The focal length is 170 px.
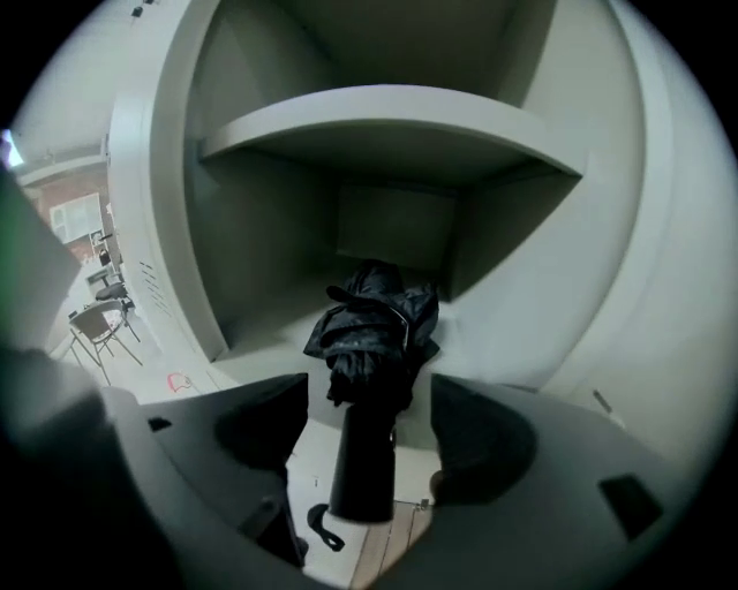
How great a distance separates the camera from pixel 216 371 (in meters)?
0.133

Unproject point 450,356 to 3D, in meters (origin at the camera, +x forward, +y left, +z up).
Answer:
(0.194, -0.098, -0.078)

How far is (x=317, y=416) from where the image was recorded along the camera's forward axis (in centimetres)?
11.9

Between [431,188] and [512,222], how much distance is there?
0.913 feet

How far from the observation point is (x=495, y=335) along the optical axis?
13.6 centimetres

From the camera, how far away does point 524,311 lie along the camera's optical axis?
0.338 feet

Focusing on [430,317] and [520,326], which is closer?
[520,326]

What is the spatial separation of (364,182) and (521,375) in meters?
0.452

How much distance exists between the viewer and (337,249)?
19.01 inches

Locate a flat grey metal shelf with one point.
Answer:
[381, 121]

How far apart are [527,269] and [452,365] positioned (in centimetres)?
13.0

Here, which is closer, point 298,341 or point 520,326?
point 520,326

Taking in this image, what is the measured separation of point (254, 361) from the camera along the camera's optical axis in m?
0.153

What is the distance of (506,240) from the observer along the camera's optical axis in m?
0.141

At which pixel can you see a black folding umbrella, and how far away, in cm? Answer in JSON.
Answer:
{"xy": [371, 328], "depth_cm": 13.2}

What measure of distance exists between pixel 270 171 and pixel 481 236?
0.294 metres

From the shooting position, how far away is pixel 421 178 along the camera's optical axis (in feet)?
0.915

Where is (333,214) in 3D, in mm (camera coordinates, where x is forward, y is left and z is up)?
(409, 89, 196)

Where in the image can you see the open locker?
(173, 231)

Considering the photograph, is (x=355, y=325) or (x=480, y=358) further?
(x=480, y=358)
